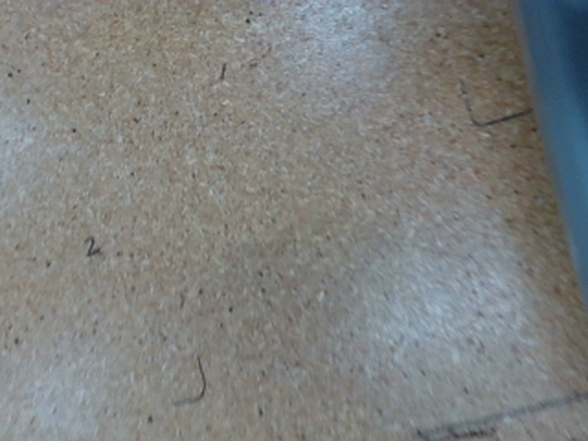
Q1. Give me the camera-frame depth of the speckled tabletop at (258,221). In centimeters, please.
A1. 19.1 centimeters

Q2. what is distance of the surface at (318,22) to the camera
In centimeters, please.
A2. 18.5 centimeters

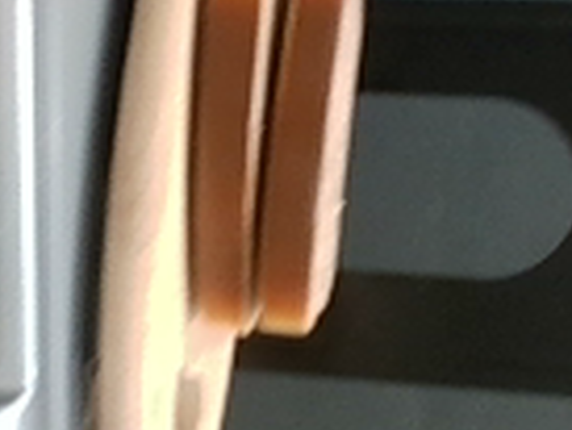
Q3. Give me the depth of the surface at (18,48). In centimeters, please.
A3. 23.0 centimeters

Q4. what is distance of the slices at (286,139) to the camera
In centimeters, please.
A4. 27.5 centimeters

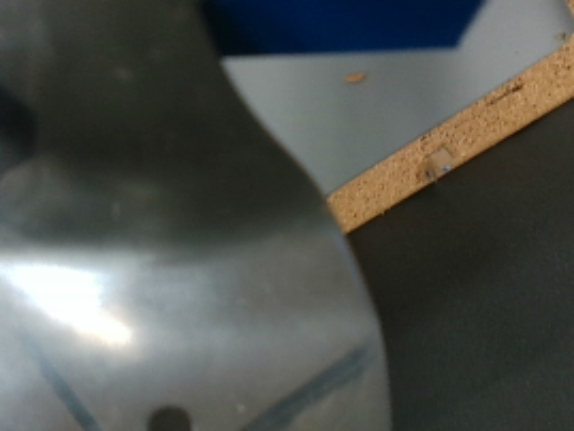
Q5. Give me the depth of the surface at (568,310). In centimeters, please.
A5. 32.2 centimeters

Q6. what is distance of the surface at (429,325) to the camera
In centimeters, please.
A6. 36.6 centimeters

